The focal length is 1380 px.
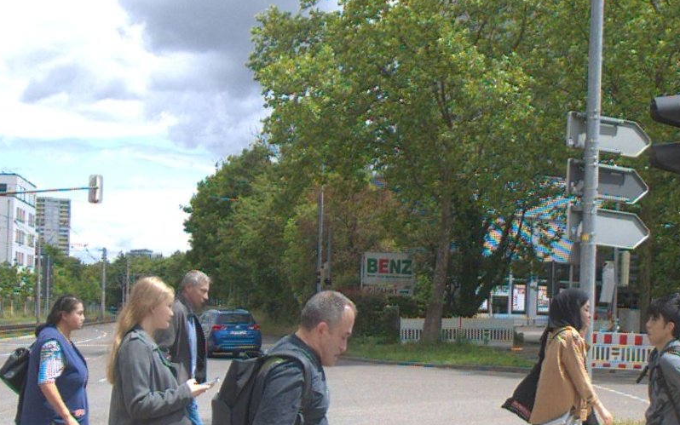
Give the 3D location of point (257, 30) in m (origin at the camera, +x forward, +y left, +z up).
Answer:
(45.41, 2.68, 5.65)

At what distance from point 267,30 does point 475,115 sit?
718 centimetres

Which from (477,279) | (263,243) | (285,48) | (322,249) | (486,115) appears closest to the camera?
(486,115)

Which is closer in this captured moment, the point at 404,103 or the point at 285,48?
the point at 285,48

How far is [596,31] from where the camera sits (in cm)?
1416

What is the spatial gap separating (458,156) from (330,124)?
571 centimetres

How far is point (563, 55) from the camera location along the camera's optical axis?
145ft

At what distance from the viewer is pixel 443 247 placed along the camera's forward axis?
154ft

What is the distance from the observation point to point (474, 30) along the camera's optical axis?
4547 centimetres

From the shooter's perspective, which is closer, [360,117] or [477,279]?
[360,117]

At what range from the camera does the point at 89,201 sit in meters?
52.9

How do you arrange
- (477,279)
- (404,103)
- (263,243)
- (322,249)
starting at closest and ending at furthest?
(404,103), (477,279), (322,249), (263,243)

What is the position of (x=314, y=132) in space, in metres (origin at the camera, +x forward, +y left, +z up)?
(42.63, 0.81, 2.33)

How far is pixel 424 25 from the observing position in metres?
40.8

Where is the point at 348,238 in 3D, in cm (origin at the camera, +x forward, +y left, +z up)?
(5978, -36, -111)

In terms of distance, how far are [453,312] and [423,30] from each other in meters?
14.3

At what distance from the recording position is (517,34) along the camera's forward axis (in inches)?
1874

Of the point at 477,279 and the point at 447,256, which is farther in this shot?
the point at 477,279

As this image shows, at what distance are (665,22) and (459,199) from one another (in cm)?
1791

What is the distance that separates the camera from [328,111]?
142ft

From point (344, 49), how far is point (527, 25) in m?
6.07

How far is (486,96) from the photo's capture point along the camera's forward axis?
39663 mm

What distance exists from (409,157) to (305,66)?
630cm
